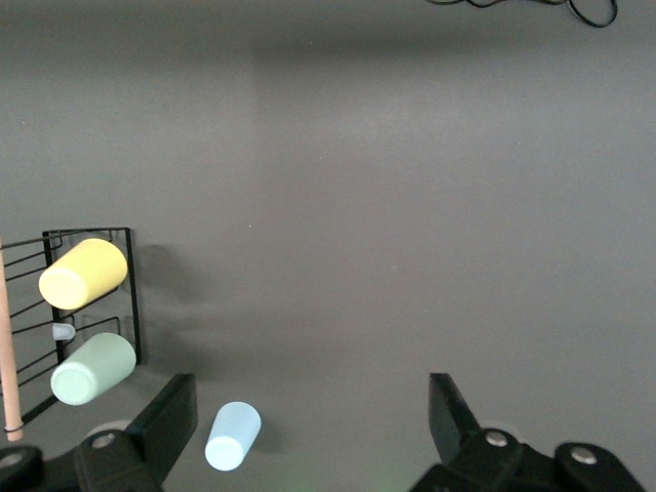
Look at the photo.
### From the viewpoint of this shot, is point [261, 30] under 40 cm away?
Nope

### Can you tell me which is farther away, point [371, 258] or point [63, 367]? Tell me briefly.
It would be point [371, 258].

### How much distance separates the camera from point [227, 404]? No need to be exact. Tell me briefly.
Around 66 cm.

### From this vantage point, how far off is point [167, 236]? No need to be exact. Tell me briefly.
Point [167, 236] sits about 61 cm away.

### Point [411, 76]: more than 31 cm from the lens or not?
Yep

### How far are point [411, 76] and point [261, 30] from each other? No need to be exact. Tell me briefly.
About 22 cm, straight-line.

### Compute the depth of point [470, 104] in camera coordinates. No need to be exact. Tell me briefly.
Approximately 57 cm.

